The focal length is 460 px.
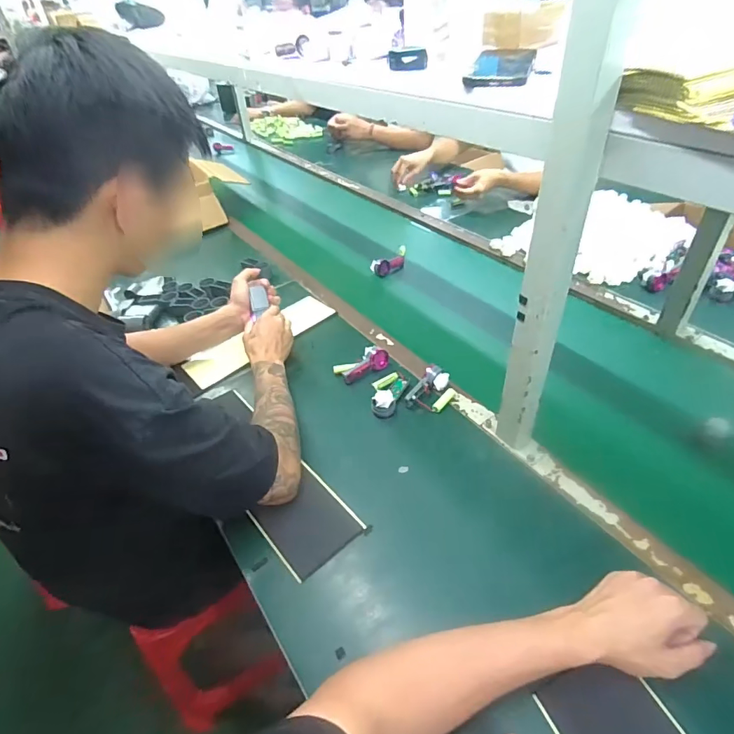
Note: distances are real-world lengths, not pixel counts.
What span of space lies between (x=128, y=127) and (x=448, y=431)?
0.573 metres

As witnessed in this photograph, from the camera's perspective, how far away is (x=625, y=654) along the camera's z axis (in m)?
0.444

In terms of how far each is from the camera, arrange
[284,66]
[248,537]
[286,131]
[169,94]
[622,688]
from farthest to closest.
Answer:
1. [286,131]
2. [284,66]
3. [248,537]
4. [169,94]
5. [622,688]

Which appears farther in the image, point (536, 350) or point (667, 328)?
point (667, 328)

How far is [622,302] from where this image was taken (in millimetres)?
979

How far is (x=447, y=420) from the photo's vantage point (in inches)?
29.20

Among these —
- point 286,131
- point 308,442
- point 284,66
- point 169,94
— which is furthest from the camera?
point 286,131

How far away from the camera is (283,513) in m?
0.643

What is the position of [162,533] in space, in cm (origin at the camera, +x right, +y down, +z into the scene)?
(-31.6, 25.8, 70.5)

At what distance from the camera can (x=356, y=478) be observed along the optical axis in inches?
26.89

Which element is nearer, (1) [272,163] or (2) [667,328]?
(2) [667,328]

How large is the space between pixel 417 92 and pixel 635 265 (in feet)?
2.449

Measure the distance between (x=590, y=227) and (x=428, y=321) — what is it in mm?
591

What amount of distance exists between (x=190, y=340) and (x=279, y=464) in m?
0.401

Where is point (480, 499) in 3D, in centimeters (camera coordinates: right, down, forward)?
(16.1, 18.7, 64.4)

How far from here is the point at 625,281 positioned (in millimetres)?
1042

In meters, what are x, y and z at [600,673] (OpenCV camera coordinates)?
(0.233, 0.305, 0.453)

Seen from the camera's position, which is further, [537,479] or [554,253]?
[537,479]

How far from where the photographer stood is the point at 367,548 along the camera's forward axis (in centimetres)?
60.1

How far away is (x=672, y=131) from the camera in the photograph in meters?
0.378

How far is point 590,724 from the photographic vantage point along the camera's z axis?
438mm

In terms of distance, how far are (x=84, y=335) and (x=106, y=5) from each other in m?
2.100

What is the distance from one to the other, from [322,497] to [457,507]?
192 millimetres
